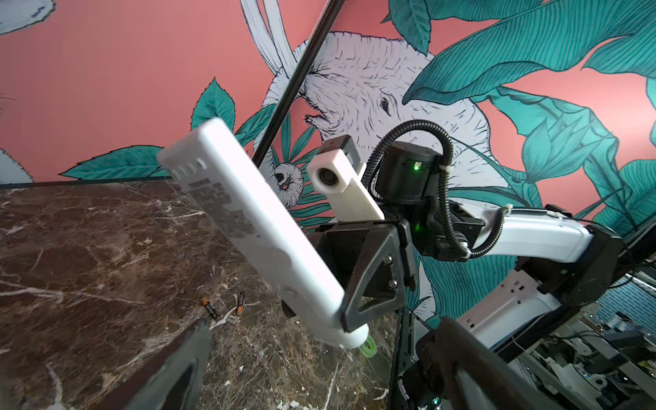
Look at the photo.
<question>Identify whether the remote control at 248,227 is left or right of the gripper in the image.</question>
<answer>Left</answer>
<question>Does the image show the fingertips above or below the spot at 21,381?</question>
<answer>Above</answer>
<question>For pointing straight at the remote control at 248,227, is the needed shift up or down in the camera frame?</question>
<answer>Up</answer>
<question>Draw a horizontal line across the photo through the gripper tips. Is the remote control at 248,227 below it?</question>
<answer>No</answer>
